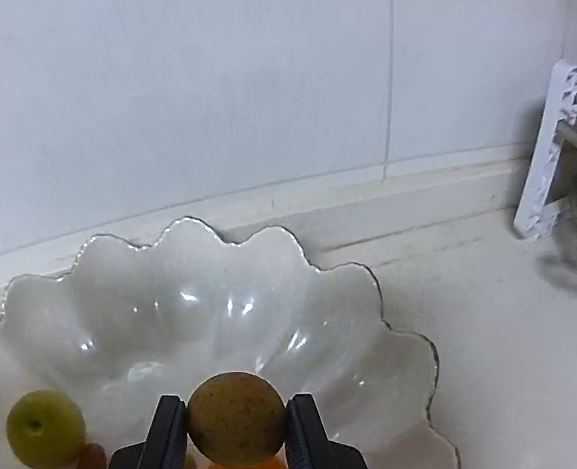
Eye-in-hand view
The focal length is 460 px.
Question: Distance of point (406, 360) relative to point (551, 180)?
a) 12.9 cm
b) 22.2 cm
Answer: b)

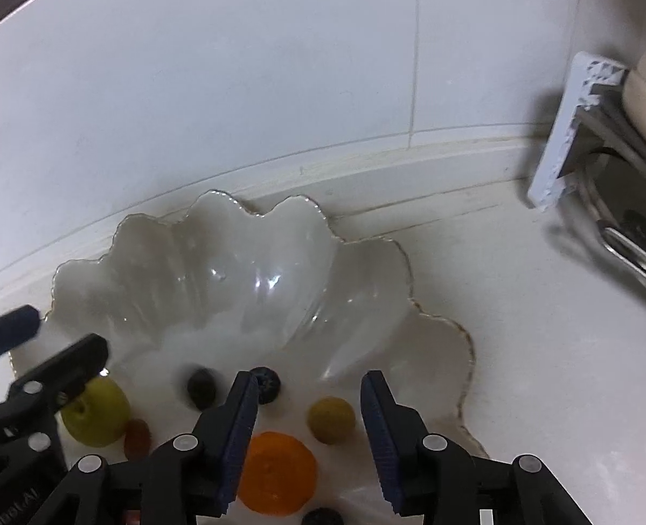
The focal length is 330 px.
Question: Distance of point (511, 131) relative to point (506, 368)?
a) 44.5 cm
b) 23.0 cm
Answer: b)

